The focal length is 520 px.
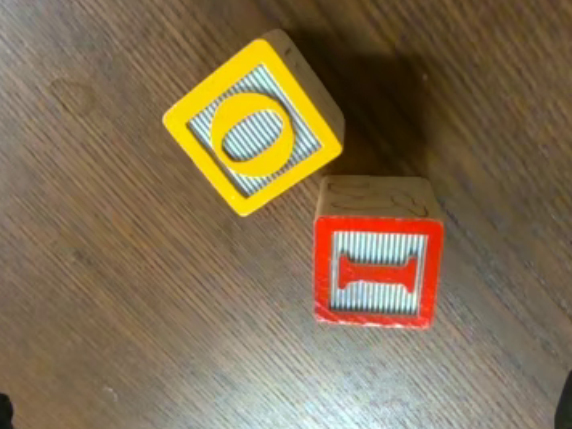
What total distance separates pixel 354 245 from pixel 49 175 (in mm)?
100

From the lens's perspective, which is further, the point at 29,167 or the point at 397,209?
the point at 29,167

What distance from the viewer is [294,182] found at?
120 mm

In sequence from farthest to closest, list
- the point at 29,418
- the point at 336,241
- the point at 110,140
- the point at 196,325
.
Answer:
the point at 29,418, the point at 196,325, the point at 110,140, the point at 336,241

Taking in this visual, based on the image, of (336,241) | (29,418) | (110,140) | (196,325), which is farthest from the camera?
(29,418)

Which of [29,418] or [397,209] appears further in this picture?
[29,418]

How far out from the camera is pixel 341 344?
172 millimetres

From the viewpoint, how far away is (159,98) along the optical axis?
5.82 inches

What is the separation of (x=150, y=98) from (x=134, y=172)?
0.024 m

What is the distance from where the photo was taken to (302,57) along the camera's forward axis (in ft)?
0.447

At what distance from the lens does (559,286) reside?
0.155 meters

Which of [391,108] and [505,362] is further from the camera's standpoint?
[505,362]

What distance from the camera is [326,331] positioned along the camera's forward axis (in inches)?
6.73

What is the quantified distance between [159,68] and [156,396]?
4.69 inches

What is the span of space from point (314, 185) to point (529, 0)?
7.0 cm

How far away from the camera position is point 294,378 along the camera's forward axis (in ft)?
0.592

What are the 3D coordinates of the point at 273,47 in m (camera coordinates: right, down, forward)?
(-0.003, -0.035, 0.111)

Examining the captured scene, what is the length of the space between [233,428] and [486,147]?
0.133m

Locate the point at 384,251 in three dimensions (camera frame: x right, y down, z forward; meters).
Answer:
(0.023, 0.009, 0.124)

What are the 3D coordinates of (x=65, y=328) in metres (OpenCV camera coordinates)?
(-0.080, 0.041, 0.185)

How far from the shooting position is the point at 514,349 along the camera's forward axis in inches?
6.49

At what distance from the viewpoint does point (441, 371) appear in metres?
0.172

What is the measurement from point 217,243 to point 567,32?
11.0 cm
